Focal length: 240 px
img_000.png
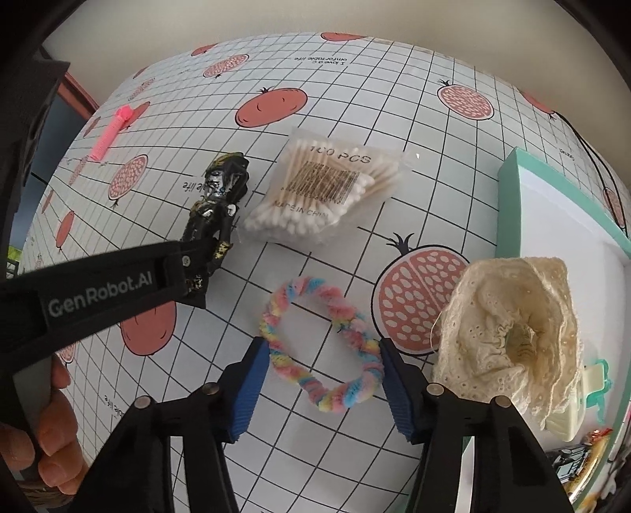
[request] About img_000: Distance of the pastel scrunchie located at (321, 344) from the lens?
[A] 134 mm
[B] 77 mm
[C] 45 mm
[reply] A
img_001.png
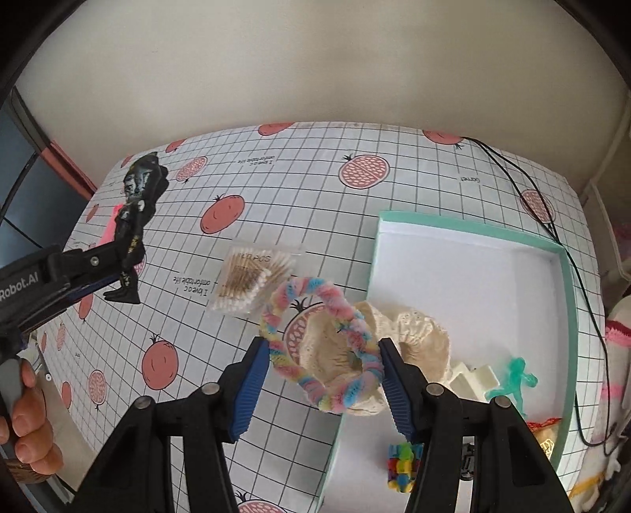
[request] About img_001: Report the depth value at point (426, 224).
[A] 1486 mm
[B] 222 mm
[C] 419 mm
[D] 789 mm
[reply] B
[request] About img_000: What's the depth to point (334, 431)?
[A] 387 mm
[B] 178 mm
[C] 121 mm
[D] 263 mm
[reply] C
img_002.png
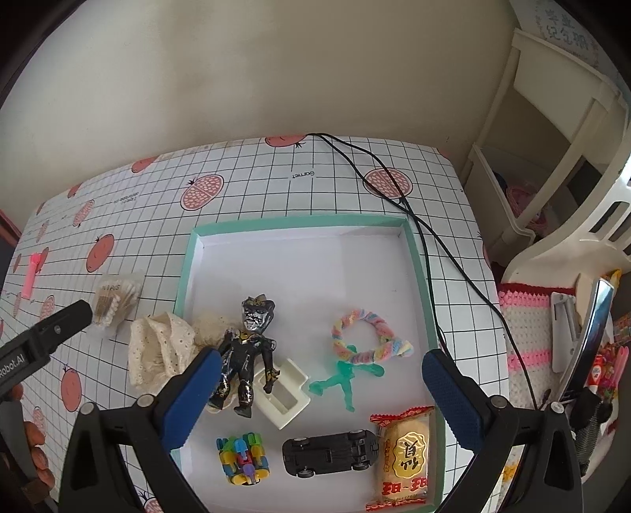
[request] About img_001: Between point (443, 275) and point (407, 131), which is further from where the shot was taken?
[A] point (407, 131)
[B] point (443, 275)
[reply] A
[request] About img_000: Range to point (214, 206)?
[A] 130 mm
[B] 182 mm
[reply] A
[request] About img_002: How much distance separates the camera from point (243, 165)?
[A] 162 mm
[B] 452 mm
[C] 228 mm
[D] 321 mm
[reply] D
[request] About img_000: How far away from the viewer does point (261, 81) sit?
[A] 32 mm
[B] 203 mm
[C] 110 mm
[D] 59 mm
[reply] B
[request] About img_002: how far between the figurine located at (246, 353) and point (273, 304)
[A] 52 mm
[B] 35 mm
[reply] A
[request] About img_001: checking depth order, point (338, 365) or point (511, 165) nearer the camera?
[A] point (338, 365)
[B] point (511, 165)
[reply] A
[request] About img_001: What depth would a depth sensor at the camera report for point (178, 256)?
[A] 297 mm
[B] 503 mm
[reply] A
